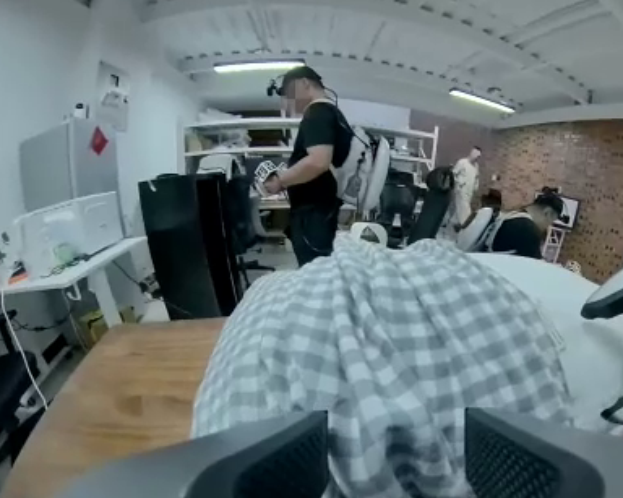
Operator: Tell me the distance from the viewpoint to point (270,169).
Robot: 1.307 m.
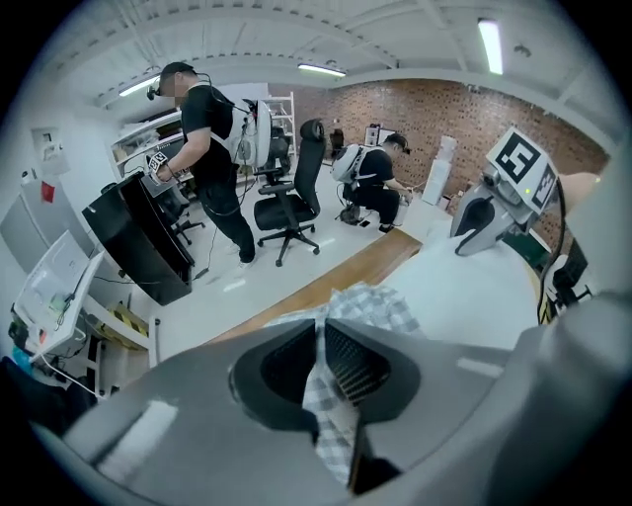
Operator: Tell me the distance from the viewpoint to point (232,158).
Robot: 0.761 m.
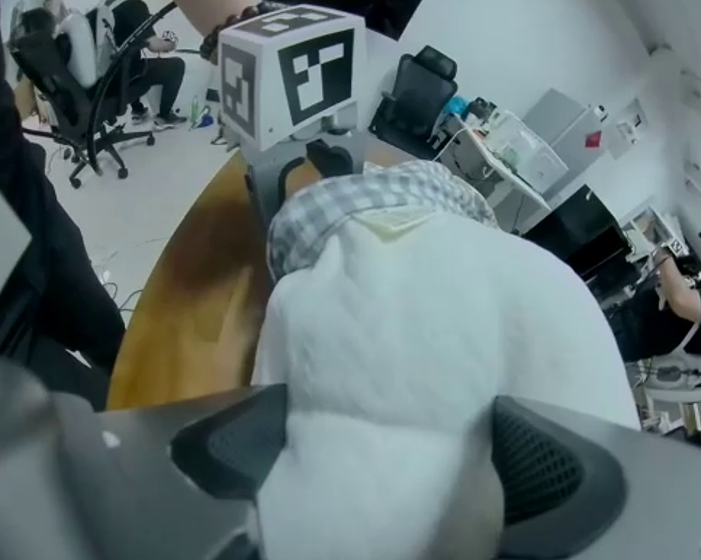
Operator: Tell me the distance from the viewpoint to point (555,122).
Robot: 1.037 m.
